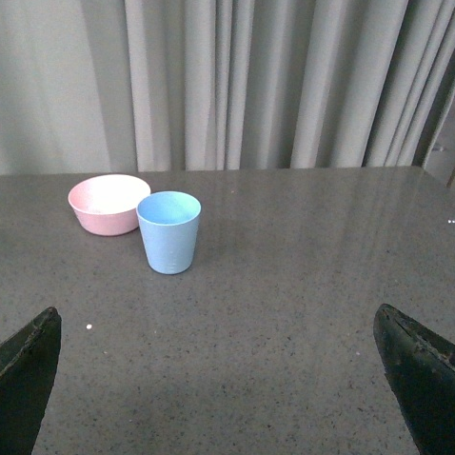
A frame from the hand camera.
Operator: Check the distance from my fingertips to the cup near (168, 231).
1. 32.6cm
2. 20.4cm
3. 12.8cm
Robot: 1. 32.6cm
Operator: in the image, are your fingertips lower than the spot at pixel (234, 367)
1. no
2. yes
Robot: 1. no
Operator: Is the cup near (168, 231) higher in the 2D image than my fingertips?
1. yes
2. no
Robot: 1. yes
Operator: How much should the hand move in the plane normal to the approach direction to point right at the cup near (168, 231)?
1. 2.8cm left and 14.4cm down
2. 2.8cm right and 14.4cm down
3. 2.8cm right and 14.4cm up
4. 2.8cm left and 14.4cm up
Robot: 1. 2.8cm left and 14.4cm down
